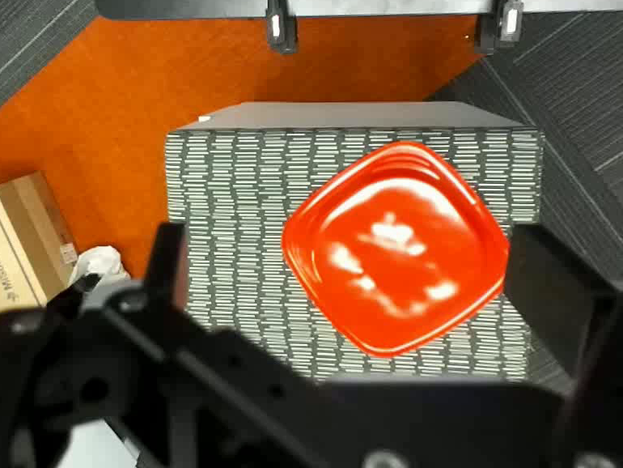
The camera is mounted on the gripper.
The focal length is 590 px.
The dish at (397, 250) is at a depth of 77.8 cm.
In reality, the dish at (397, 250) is 25.9 cm wide.
